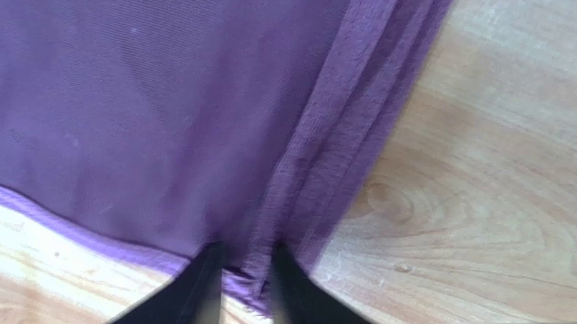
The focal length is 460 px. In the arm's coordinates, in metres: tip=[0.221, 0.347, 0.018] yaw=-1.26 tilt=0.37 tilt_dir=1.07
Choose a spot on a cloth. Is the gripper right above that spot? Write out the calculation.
Cloth: at (149, 90)
Where the gripper would land: (248, 253)
Gap right in the image ≈ -0.029 m
Gap up in the image ≈ 0.051 m
Image right, in the arm's axes = (cos(yaw), sin(yaw)) = (cos(-1.26), sin(-1.26)) = (0.306, -0.952)
Image up, in the arm's axes = (-sin(yaw), cos(yaw)) = (0.952, 0.306)
Move = gap right · image right + gap up · image up = -0.029 · (0.306, -0.952) + 0.051 · (0.952, 0.306) = (0.040, 0.043) m
Target = tip + move = (0.221, 0.347) + (0.040, 0.043) = (0.261, 0.390) m
Distance to move = √(0.040² + 0.043²) = 0.059 m
Lined up (within 0.02 m)? 0.059 ≥ 0.02, so no
